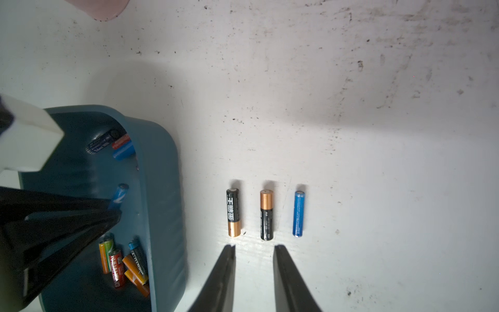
Find the gripper-frame vertical offset from the pointing axis to the pink pen cup at x=108, y=10. Reply in plain English.
You need 0.14 metres up.
I'm aiming for the pink pen cup at x=108, y=10: left or right from here? Reply in plain English.
My answer: left.
Measured only along the gripper's pointing direction, how far away from the fingertips is the pink pen cup at x=108, y=10? Reply in plain English.
0.19 metres ahead.
